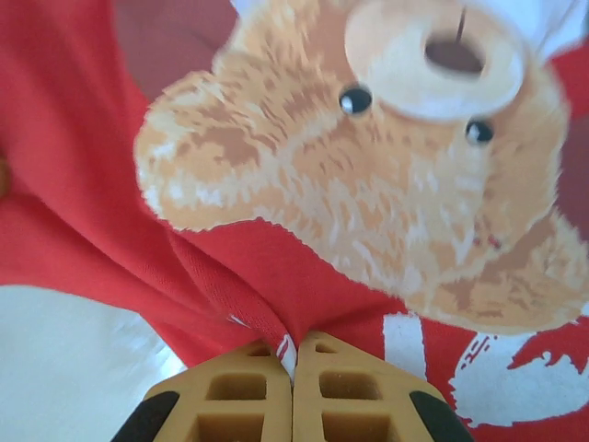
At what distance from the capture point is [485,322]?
0.111m

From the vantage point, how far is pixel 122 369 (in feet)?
0.604

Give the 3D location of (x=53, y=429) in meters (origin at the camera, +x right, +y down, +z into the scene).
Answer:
(-0.128, 0.113, 0.193)

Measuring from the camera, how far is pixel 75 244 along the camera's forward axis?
134mm

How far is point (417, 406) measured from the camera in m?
0.059

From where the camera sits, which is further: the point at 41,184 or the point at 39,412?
the point at 39,412

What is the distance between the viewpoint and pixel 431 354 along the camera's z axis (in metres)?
0.110

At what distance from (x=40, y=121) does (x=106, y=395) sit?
13.7 centimetres

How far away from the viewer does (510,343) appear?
111 mm

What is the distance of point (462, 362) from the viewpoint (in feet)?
0.364

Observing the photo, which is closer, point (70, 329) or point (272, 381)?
point (272, 381)

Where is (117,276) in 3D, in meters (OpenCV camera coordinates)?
(-0.062, 0.021, 0.128)

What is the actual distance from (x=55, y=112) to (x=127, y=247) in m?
0.064

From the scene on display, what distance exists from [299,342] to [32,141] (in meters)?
0.130

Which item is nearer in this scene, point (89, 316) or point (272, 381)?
point (272, 381)

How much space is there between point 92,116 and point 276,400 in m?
0.130

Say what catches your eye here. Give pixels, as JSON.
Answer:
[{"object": "printed bear", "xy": [368, 166]}]

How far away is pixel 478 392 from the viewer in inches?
4.37
